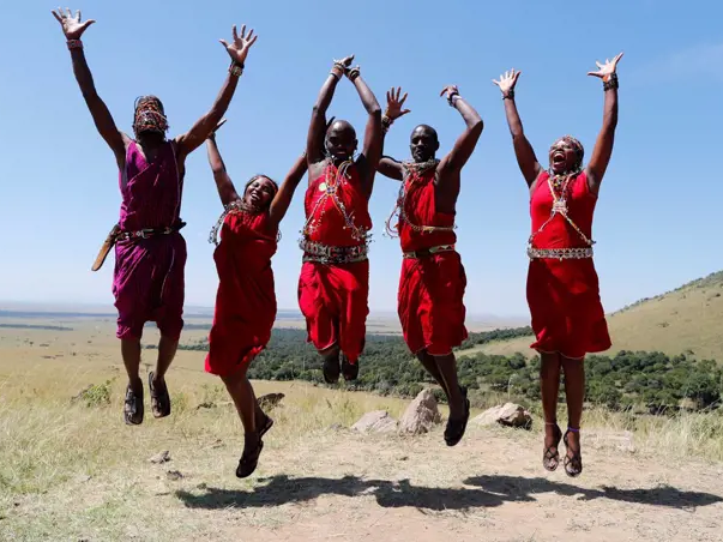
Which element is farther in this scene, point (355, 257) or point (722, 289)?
point (722, 289)

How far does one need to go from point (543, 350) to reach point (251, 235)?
9.22ft

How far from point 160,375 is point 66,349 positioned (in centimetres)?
4986

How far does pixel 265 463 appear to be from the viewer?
7.36 m

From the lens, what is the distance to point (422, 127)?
6.26 meters

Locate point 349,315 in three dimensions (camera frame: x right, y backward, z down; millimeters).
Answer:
(-103, -5659, 386)

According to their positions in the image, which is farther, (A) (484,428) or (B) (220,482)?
(A) (484,428)

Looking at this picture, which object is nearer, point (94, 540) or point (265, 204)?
point (94, 540)

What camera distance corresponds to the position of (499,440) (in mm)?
8207

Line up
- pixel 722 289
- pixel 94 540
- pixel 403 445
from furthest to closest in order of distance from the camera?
pixel 722 289, pixel 403 445, pixel 94 540

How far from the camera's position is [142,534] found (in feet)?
16.1

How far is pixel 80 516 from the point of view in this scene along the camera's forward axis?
5290mm

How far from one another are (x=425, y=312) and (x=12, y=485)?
4143mm

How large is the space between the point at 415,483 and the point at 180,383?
12.3 metres

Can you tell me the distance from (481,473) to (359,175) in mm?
3394

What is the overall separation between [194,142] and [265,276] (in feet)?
4.48

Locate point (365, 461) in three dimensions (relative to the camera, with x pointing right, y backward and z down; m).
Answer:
(0.04, -7.34, 2.12)

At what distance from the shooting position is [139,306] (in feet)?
18.4

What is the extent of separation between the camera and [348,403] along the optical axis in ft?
38.6

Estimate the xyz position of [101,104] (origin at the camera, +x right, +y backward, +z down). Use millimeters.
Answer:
(-2265, -5700, -1446)

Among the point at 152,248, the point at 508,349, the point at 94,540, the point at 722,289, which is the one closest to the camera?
the point at 94,540

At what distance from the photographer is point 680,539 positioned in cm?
504

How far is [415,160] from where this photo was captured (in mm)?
6298
